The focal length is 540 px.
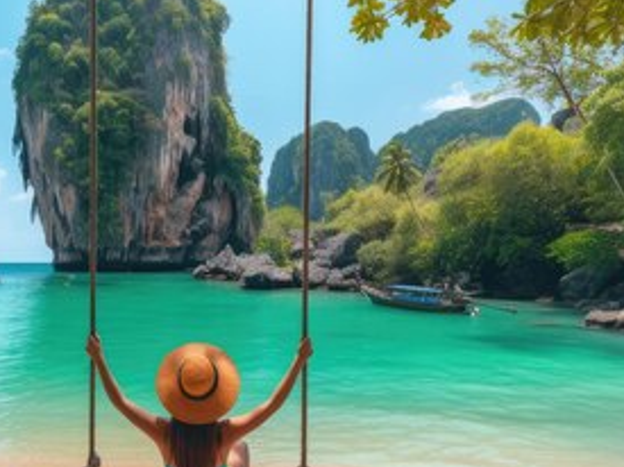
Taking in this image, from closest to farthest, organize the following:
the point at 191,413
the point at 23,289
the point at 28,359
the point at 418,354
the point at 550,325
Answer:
the point at 191,413 → the point at 28,359 → the point at 418,354 → the point at 550,325 → the point at 23,289

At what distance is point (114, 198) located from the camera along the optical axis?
148ft

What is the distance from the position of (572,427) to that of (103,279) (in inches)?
1460

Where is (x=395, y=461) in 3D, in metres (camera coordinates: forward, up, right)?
(6.36, -2.59, 0.86)

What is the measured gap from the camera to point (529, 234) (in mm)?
30140

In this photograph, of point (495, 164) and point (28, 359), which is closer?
point (28, 359)

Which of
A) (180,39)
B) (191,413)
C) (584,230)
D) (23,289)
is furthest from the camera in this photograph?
(180,39)

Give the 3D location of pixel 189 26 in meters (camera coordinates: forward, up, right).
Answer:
(48.79, 18.94, -11.65)

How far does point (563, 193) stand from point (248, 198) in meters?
30.1

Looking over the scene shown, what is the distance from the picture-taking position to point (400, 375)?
11.6 meters

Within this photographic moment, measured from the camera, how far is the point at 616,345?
643 inches

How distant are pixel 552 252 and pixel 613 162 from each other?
604 centimetres

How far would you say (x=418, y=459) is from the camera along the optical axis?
21.3ft

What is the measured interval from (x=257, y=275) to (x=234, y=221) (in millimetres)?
21595

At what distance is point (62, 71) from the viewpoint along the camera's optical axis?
44882 millimetres

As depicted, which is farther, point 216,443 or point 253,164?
point 253,164

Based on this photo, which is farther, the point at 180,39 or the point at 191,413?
the point at 180,39

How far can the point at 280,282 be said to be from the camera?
33313 mm

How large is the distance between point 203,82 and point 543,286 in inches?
1323

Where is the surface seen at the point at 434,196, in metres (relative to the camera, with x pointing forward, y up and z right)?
(39.16, 2.47, 7.70)

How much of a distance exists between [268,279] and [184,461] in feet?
101

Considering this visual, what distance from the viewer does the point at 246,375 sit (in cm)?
1149

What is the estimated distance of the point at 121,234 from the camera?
45.8 m
